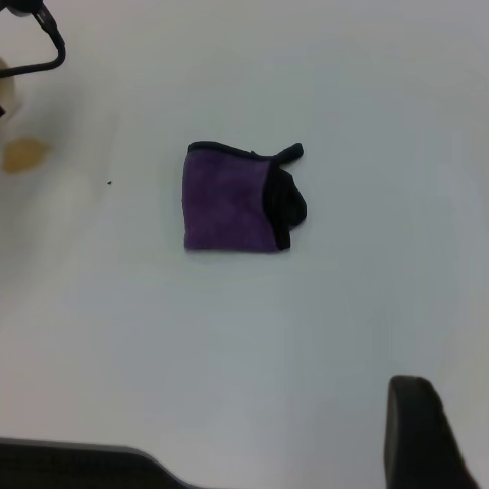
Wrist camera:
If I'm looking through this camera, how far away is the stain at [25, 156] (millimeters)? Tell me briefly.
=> About 606 millimetres from the camera.
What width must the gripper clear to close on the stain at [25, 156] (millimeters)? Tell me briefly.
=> Probably around 44 millimetres.
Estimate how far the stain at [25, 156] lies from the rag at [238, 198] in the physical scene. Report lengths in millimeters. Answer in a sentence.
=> I'd say 215 millimetres.
